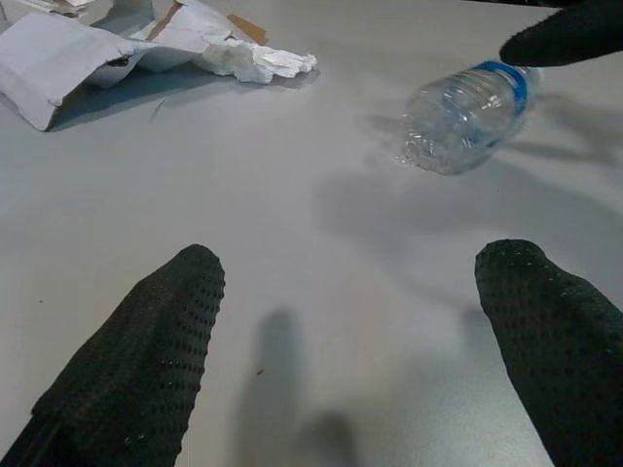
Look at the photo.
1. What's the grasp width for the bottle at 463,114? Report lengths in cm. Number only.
5.8
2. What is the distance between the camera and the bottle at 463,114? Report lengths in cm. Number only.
23.2
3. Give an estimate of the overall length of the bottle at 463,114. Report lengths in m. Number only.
0.085
